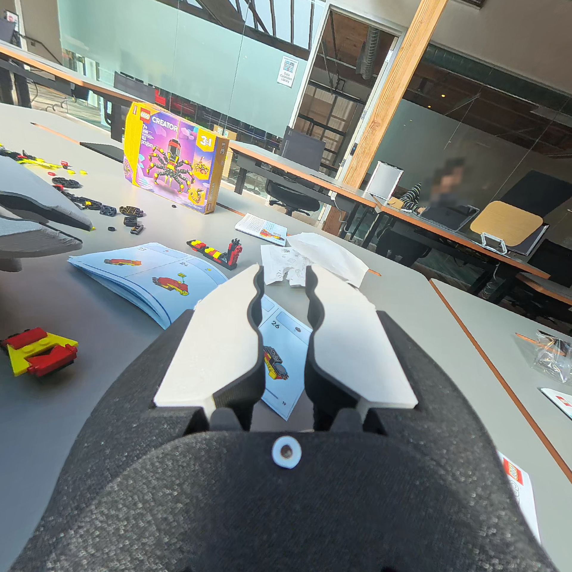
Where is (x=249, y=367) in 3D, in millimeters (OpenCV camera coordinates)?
(-11, 24, 71)

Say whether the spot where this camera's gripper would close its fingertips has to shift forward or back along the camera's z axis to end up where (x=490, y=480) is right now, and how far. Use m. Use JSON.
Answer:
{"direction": "back", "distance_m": 0.094}

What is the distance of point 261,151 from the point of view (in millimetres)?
1962

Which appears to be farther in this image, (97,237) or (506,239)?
(506,239)

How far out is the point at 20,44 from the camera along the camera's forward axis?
4820mm

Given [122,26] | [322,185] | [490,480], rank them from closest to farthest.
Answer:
[490,480] < [322,185] < [122,26]

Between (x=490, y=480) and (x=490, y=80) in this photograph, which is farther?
(x=490, y=80)

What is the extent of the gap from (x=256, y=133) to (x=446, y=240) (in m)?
3.24

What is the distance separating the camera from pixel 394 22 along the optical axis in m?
2.79

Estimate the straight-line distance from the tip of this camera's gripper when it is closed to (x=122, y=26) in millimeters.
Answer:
5490

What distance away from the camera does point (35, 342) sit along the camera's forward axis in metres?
0.15

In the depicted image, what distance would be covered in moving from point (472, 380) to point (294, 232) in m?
0.44

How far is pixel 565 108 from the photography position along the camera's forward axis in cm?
281.6

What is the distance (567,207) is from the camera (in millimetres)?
3261

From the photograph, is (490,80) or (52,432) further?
(490,80)

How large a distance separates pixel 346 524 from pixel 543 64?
15.103 ft

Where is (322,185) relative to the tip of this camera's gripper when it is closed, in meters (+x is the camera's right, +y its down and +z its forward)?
(0.259, -0.693, 1.540)

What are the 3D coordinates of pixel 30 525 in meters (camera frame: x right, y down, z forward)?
(-0.111, 0.104, 0.104)

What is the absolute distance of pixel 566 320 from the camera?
1804 millimetres

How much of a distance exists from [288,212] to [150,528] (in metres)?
2.53

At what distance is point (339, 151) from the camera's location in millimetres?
3851

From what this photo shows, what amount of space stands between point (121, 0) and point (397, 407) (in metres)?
5.62

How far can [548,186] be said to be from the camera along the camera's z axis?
1.43 metres

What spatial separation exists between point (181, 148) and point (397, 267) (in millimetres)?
567

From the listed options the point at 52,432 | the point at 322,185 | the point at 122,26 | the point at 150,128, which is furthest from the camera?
the point at 122,26

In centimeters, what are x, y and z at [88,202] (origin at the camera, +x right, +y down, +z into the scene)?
(-28.1, -11.9, 34.2)

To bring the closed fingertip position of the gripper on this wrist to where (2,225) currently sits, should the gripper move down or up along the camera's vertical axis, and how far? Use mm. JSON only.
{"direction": "up", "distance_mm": 24}
